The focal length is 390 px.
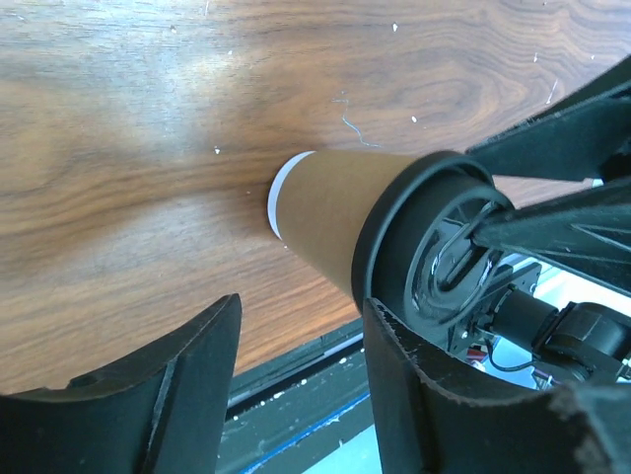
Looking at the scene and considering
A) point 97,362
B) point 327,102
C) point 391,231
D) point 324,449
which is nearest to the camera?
point 391,231

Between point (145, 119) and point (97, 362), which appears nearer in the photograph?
point (145, 119)

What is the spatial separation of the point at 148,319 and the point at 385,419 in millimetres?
156

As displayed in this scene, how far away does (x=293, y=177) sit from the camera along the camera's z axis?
0.21 meters

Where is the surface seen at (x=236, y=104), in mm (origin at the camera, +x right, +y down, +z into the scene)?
(-43, -69, 193)

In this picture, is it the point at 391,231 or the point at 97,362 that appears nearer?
the point at 391,231

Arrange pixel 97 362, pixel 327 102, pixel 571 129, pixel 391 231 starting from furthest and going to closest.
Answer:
pixel 327 102 → pixel 97 362 → pixel 571 129 → pixel 391 231

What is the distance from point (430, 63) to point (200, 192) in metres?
0.18

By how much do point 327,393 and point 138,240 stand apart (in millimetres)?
224

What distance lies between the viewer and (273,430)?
0.31 meters

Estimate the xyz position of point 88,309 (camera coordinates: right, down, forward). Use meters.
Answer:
(-0.114, 0.034, 0.186)

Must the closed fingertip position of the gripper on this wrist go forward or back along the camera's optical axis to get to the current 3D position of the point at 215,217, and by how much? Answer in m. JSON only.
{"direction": "forward", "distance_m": 0.062}

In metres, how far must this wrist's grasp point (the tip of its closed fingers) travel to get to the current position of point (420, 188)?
0.07

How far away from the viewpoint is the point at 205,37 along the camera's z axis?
173 millimetres

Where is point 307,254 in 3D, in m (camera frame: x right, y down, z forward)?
(-0.008, 0.007, 0.197)

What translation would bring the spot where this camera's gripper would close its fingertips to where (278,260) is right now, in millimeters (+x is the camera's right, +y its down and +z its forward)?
(-20, -11, 101)

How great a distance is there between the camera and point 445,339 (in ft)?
1.44

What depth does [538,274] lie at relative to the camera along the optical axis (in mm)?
552

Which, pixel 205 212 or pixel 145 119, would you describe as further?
pixel 205 212

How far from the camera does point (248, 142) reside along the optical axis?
0.676 ft

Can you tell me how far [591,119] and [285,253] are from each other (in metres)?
0.18

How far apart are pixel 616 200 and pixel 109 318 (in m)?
0.23

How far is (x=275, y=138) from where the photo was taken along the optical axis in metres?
0.21

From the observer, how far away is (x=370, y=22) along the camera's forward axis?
0.735ft

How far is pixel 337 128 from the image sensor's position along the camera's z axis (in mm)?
239

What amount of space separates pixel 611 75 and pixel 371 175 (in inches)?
4.30

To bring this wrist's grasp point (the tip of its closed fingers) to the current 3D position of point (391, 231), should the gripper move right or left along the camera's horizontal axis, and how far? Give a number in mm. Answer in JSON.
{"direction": "right", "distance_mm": 36}
